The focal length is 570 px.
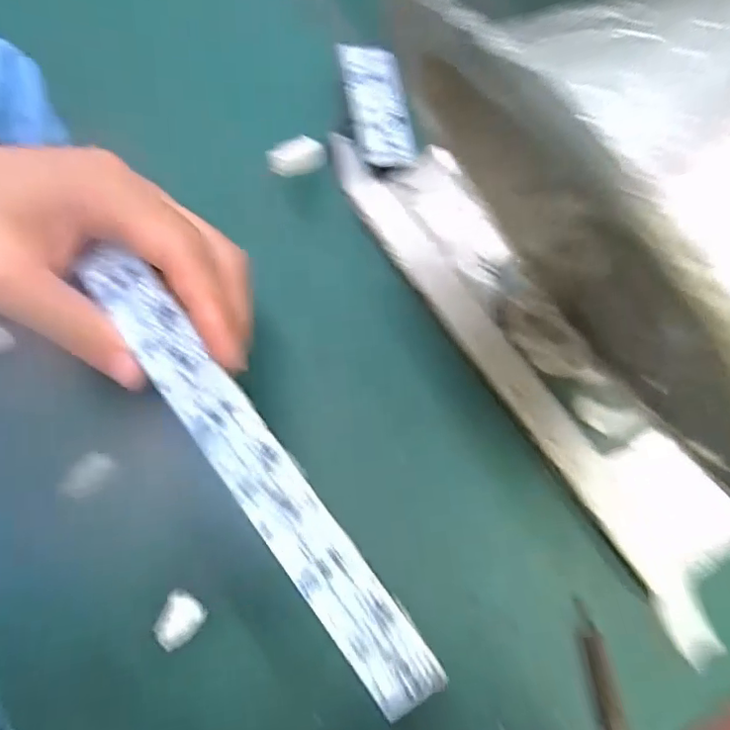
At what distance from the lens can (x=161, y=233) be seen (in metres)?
0.19

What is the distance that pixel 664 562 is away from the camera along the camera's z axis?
232mm

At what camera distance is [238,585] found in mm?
245

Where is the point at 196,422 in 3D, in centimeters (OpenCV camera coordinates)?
(-6.1, 2.1, 20.6)

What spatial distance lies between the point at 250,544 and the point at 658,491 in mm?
173

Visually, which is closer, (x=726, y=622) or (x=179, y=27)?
(x=726, y=622)

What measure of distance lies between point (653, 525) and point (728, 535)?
0.092 ft

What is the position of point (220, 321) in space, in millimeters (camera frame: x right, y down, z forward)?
(-49, -15, 194)

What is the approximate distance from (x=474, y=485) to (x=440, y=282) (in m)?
0.09

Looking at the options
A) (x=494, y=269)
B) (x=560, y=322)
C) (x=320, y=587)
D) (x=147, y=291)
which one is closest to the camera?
(x=320, y=587)

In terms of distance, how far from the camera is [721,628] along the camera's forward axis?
23.3cm

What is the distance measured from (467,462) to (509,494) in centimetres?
2.3

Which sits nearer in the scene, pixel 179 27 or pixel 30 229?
pixel 30 229

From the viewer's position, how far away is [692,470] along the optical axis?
9.49 inches

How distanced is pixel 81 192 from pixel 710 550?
272 millimetres

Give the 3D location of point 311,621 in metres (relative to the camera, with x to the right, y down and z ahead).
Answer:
(-0.023, 0.109, 0.244)

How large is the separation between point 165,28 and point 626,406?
1.685 ft

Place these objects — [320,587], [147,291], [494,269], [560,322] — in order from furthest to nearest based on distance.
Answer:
[494,269]
[560,322]
[147,291]
[320,587]

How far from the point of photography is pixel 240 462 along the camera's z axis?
201 mm

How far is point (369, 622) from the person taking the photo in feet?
0.61

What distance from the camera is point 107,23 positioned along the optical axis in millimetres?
516

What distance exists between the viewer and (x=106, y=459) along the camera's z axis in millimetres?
244
